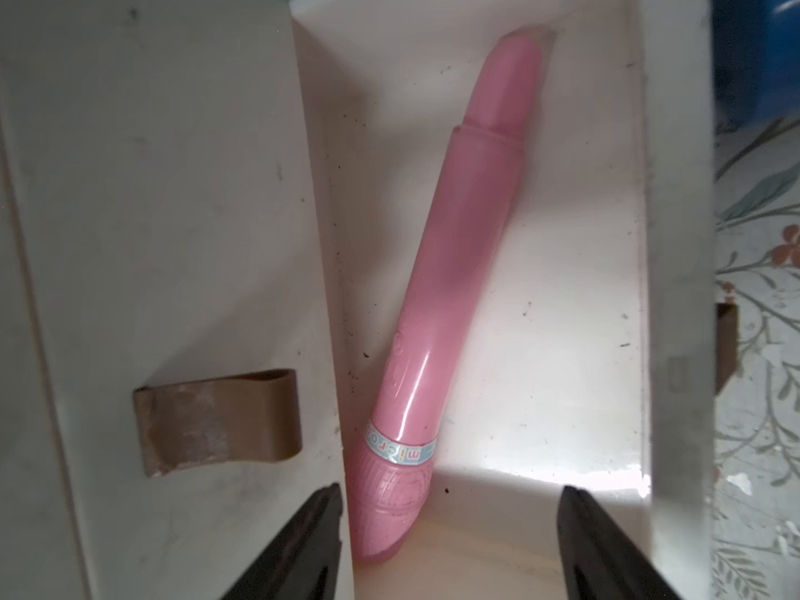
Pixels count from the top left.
(1) On the wrist camera, does the arm need to shift up or down to be pointed dead at the open drawer located at <673, 202>? Return JSON.
Solution: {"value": "up"}
(2) Must the end effector translate rightward to align with the open drawer located at <673, 202>? Return JSON.
Solution: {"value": true}
(3) camera to the open drawer located at <673, 202> distance pls
Give it in cm. A rough figure will do. Return JSON.
Solution: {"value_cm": 9}
